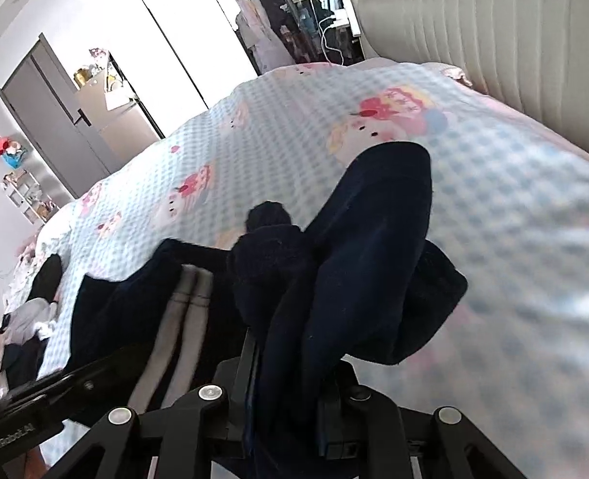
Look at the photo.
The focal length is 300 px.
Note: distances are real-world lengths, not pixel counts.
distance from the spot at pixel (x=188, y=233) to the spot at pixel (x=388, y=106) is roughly 46.3 cm
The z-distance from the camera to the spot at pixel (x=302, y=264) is 11.2 cm.
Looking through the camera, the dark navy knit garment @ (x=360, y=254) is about 9.8 cm away.
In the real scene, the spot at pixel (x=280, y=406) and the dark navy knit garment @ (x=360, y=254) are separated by 5.6 cm, point to point.
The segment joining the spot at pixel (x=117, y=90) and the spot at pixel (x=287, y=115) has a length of 171.9 cm.
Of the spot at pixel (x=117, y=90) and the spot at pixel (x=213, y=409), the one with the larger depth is the spot at pixel (x=117, y=90).
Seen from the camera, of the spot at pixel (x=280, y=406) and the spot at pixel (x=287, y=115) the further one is the spot at pixel (x=287, y=115).
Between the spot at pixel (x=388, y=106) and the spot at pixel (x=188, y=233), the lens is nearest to the spot at pixel (x=388, y=106).
